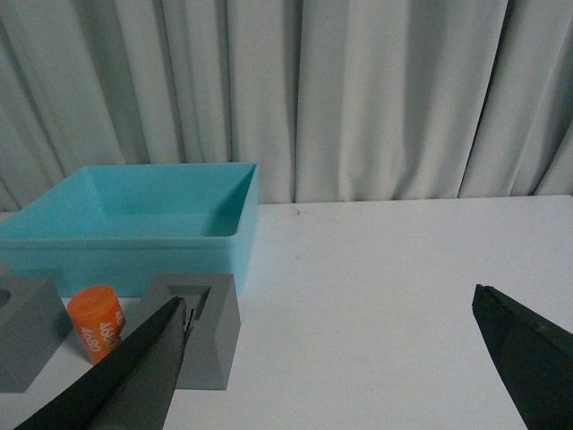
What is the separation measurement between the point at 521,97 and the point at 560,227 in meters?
0.23

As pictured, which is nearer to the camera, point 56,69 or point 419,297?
point 419,297

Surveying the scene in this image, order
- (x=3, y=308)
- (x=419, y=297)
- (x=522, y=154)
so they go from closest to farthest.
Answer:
(x=3, y=308), (x=419, y=297), (x=522, y=154)

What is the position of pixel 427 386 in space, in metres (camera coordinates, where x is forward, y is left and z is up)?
(0.364, -0.145, -0.172)

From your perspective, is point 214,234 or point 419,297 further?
point 214,234

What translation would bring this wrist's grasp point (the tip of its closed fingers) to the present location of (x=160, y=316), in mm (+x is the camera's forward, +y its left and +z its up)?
(-13, 39, -2)

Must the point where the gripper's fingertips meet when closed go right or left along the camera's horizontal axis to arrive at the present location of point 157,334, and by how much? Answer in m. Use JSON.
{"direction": "left", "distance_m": 0.038}

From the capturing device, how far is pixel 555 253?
55.2 cm

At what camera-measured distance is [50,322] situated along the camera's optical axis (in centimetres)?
40.3

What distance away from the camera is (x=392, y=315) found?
1.480 feet

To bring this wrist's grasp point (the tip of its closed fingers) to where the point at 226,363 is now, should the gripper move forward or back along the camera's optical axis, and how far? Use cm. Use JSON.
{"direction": "forward", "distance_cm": 27.2}

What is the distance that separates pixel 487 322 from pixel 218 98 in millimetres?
570

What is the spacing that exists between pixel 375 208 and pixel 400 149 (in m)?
0.12

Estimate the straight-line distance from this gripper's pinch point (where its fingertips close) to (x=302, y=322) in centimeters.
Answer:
36.0

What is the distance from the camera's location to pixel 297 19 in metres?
0.55

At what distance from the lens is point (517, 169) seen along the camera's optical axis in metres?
0.66

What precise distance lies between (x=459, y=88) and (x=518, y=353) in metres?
0.60

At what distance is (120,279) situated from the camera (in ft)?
1.54

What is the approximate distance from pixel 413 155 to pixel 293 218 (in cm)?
25.4

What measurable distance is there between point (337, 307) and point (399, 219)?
0.842ft

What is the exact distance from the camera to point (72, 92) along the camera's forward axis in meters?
0.58

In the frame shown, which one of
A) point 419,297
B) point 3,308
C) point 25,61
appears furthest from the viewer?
point 25,61

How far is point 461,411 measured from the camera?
0.34m

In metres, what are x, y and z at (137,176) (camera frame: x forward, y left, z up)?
(0.635, 0.267, 0.076)

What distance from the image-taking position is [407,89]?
1.980 ft

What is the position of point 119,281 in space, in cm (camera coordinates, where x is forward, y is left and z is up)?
(47.0, 22.2, -8.3)

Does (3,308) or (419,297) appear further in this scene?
(419,297)
